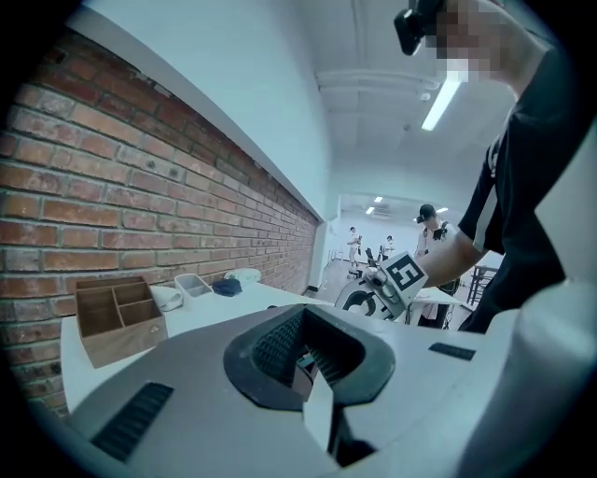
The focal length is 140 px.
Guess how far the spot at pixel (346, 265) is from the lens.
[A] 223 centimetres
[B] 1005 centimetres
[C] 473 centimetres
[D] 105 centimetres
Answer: C
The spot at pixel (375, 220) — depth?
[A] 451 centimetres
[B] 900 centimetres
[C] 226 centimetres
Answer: A
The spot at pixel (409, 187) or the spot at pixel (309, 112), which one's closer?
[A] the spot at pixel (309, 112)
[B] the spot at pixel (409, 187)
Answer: A
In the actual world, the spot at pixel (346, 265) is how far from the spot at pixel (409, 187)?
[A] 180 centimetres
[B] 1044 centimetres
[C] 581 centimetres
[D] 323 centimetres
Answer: D
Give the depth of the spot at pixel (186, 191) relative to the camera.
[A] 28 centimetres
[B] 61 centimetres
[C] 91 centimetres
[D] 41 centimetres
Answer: D
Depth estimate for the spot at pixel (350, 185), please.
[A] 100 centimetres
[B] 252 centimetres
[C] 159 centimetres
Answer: B
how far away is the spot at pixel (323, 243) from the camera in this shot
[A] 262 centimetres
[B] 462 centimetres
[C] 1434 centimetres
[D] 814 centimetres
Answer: A
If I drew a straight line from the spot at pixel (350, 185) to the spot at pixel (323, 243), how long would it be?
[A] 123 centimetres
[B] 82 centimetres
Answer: A
